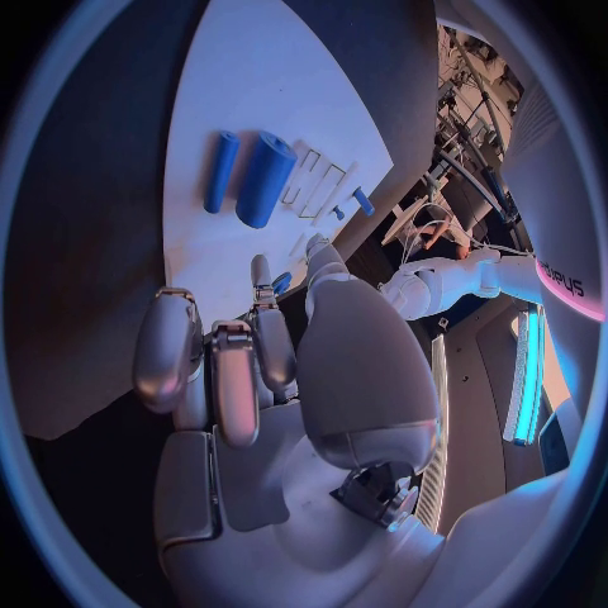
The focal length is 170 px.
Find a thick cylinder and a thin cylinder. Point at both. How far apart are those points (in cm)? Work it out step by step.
Thick cylinder: pixel (264, 177), depth ≈ 11.2 cm
Thin cylinder: pixel (222, 171), depth ≈ 9.5 cm
Difference in the image plane ≈ 2.6 cm
Depth difference = 11.2 - 9.5 = 1.7 cm
Distance = sqrt(difference in the image plane^2 + depth difference^2) = sqrt(2.6^2 + 1.7^2) = 3.1 cm
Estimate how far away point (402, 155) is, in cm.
28.3
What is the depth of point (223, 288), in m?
0.244
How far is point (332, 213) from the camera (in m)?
0.284
